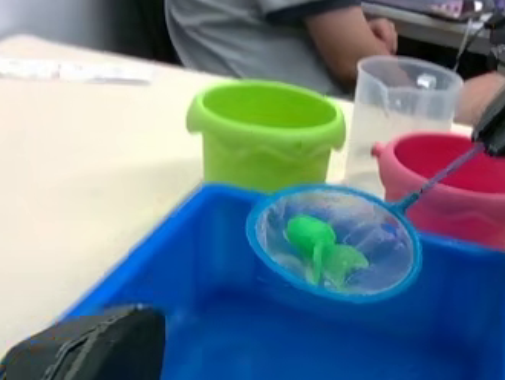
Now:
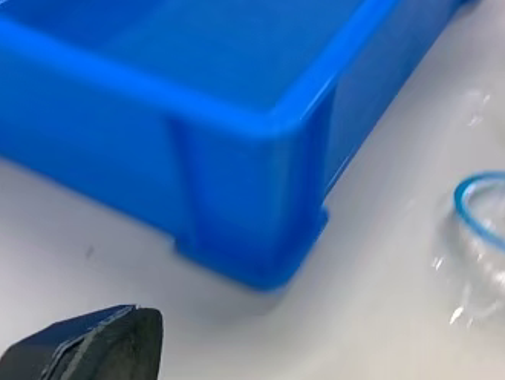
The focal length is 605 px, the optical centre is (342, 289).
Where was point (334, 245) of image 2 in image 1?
out of view
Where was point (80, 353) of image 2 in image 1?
on the gripper
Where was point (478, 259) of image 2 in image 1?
out of view
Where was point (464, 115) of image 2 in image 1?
out of view
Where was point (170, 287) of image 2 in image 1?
out of view
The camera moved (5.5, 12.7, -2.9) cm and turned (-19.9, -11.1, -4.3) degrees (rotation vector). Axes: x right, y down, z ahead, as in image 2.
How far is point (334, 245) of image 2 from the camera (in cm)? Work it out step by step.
Same point in image 1: out of view, so can't triangulate
Depth by eye ≈ 23.9 cm
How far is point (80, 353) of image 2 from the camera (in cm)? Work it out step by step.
Same point in image 1: it moves with the camera, so can't triangulate
Depth by eye ≈ 7.4 cm
